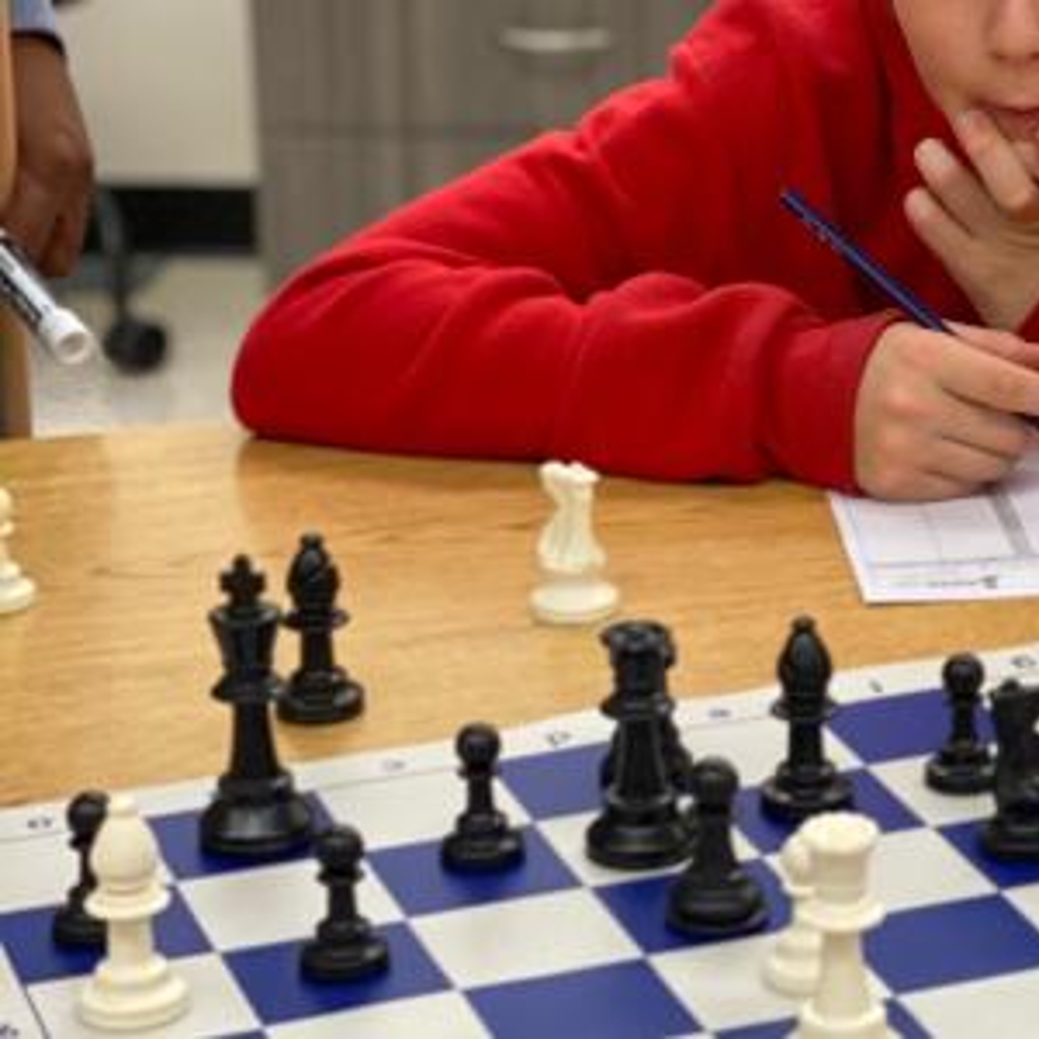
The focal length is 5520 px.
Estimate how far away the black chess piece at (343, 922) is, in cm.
155.1
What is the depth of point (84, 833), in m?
1.577
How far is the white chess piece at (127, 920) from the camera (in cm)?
153.0
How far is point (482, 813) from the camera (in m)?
1.629
